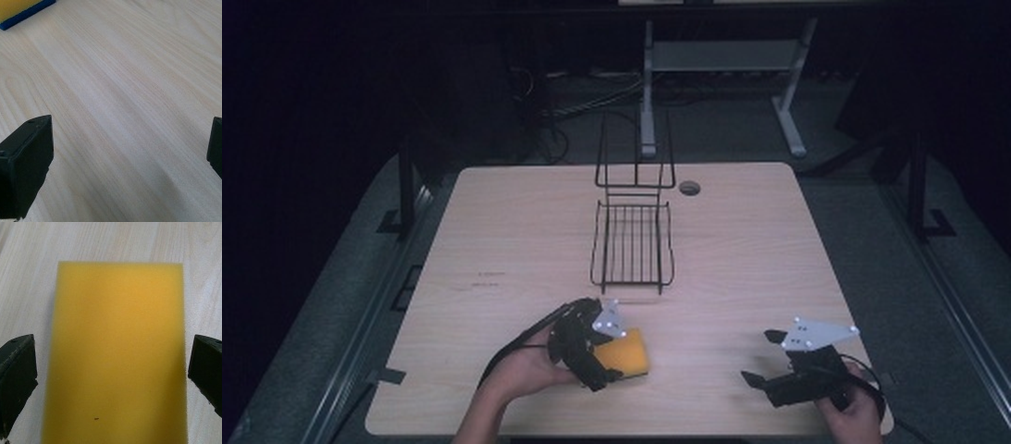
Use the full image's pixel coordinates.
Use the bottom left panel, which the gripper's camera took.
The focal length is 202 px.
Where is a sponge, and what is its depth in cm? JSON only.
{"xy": [116, 351], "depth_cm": 10.1}
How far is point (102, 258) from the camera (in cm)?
15.0
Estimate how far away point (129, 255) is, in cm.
14.9
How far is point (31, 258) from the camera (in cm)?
15.3
